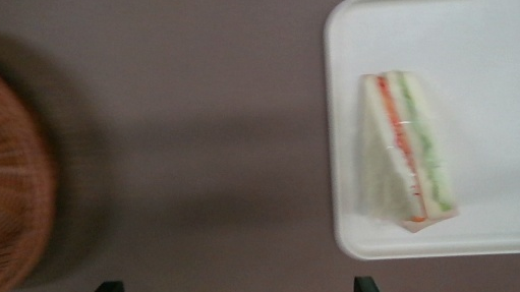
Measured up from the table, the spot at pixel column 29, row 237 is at 5 centimetres.
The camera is 39 centimetres above the table.
